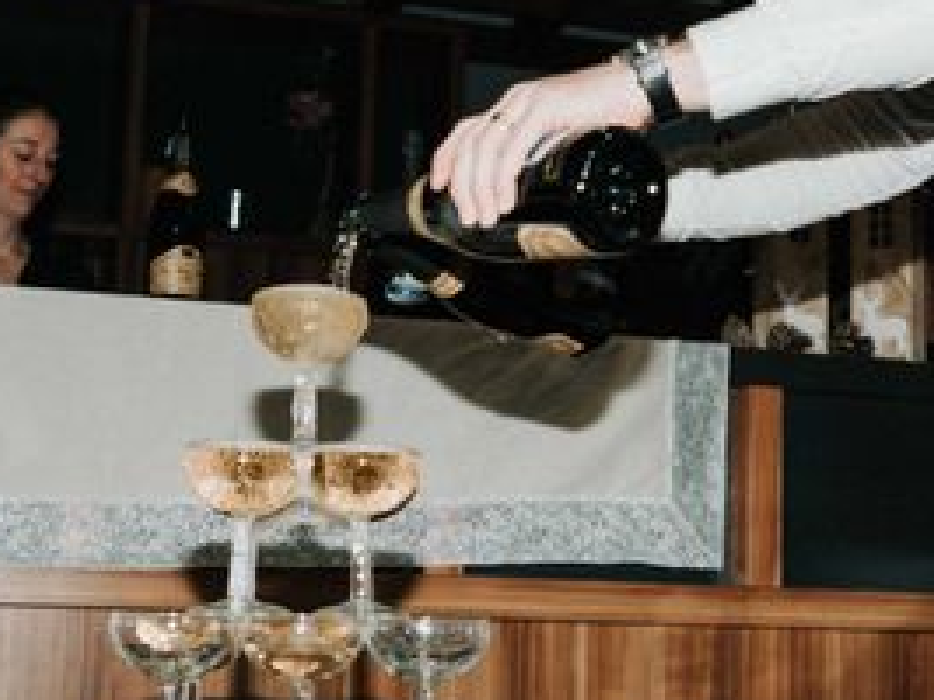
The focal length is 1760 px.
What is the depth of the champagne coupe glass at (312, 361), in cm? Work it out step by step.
Opposite edges: (308, 282), (307, 451)
Real size: about 14.8 cm
Apparent size = sqrt((308 - 307)^2 + (451 - 282)^2) = 169 px
Distance from the camera = focal length * real size / apparent size = 1760 * 14.8 / 169 = 154.1 cm
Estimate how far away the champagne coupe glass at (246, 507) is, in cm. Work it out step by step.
Opposite edges: (205, 444), (250, 614)
Real size: about 15.5 cm
Apparent size = sqrt((250 - 205)^2 + (614 - 444)^2) = 176 px
Distance from the camera = focal length * real size / apparent size = 1760 * 15.5 / 176 = 155.0 cm
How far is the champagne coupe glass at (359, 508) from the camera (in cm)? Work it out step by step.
Opposite edges: (362, 445), (362, 628)
Real size: about 16.2 cm
Apparent size = 628 - 445 = 183 px
Distance from the camera = focal length * real size / apparent size = 1760 * 16.2 / 183 = 155.8 cm
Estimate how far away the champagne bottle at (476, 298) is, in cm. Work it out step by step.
Opposite edges: (358, 284), (617, 311)
Real size: about 24.3 cm
Apparent size = sqrt((617 - 358)^2 + (311 - 284)^2) = 260 px
Distance from the camera = focal length * real size / apparent size = 1760 * 24.3 / 260 = 164.5 cm
